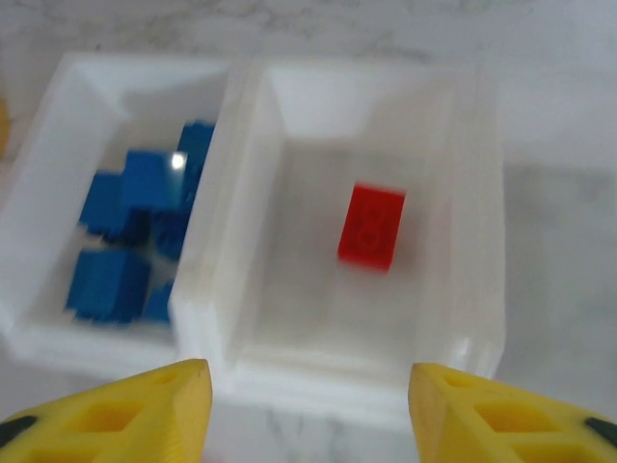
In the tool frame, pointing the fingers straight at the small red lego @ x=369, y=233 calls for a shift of 3.4 cm to the right and 2.1 cm down.
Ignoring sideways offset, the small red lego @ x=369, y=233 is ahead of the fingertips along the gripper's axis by 13.3 cm.
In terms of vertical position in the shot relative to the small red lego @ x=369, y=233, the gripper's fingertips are further down.
